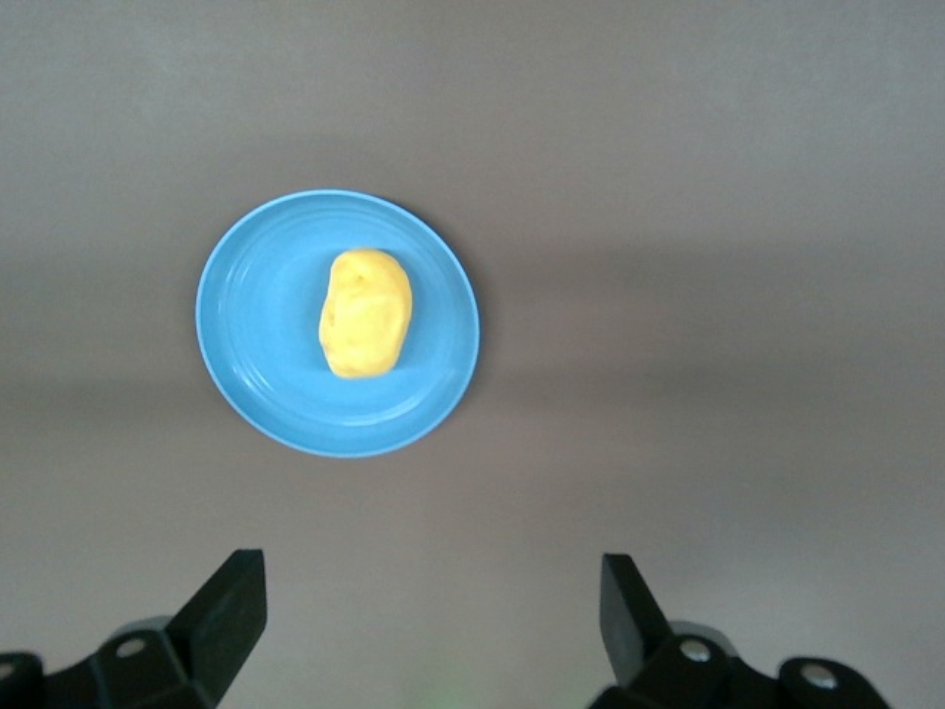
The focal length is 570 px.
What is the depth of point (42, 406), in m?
0.439
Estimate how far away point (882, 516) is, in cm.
49.8
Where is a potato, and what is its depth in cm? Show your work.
Position in the image: (366, 313)
Endpoints: (353, 377), (378, 251)
Apparent size = sqrt((378 - 353)^2 + (377 - 251)^2) = 128 px
Real size ≈ 8.6 cm
Distance = focal length * real size / apparent size = 570 * 8.6 / 128 = 38.3 cm
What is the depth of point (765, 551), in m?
0.508
